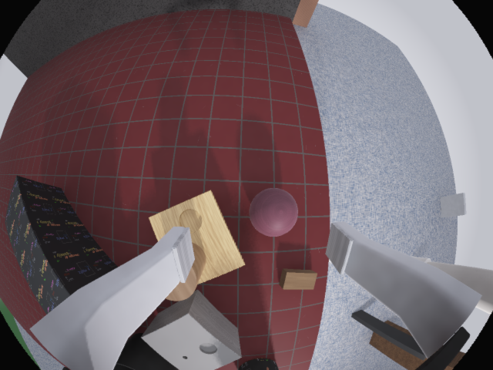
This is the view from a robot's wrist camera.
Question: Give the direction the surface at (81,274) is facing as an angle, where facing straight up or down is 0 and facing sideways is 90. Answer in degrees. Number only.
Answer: 90

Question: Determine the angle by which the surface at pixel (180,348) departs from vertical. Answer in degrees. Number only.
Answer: 90

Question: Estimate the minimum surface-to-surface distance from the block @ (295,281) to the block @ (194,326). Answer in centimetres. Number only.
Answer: 9

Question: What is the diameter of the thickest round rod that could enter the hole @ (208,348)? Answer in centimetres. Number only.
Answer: 2

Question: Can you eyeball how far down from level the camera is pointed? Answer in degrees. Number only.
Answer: 78

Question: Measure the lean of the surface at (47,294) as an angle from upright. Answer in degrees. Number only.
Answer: 90

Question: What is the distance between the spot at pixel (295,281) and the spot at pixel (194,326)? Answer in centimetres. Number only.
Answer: 14

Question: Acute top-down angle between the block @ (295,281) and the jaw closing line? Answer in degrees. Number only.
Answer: 12

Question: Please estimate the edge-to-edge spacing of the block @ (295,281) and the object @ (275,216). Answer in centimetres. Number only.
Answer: 5

